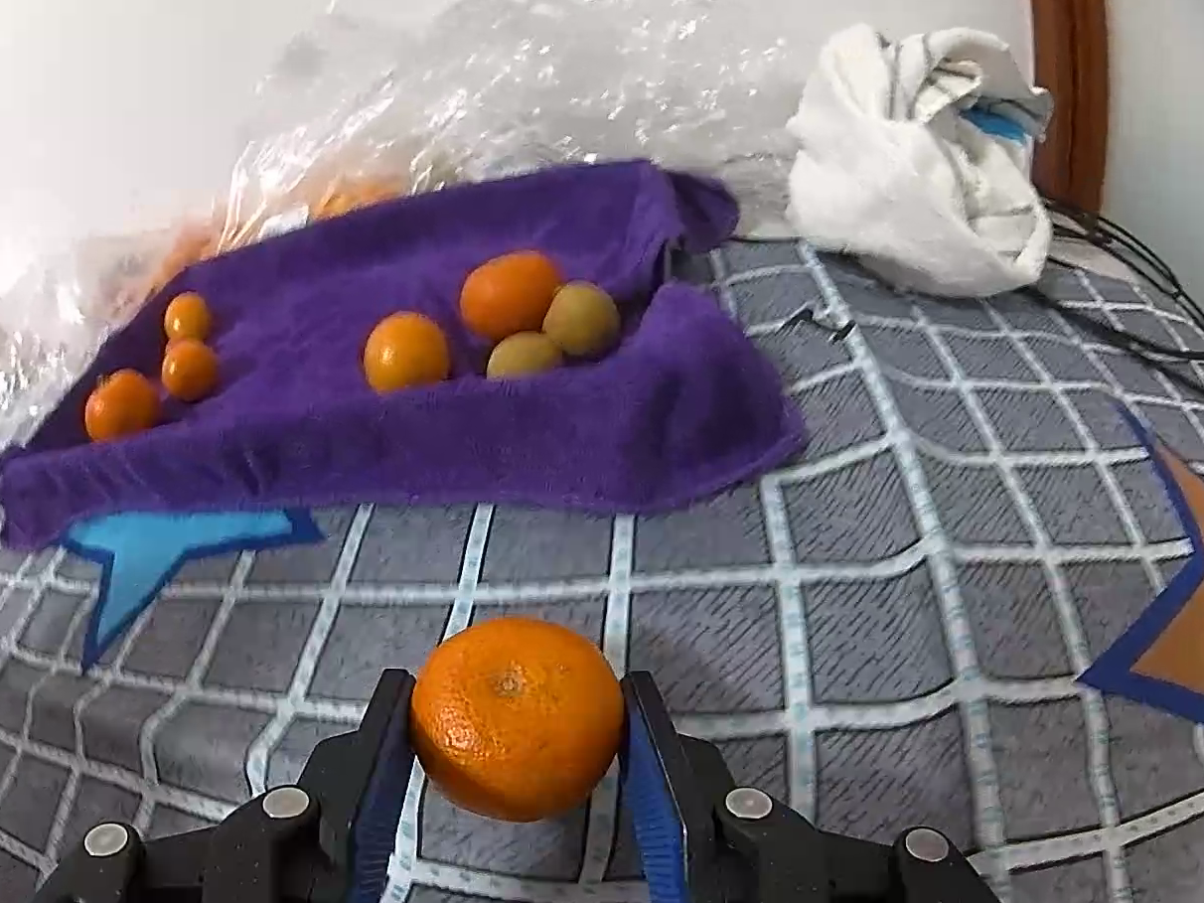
1. If a depth image from this camera shows near things brighter, would the oval orange fruit at x=407, y=350 appear brighter than the larger orange at x=518, y=708?
no
2. Which way does the white towel at x=899, y=180 travel if it's shoved outward, away from the photo's middle, left or right?
right
3. To keep a napkin apart from the oval orange fruit at x=407, y=350, which side of the photo, right or left, should it be placed on?
right
4. If the camera were focused on the oval orange fruit at x=407, y=350, would switching to the larger orange at x=518, y=708 mean focusing farther away?
no
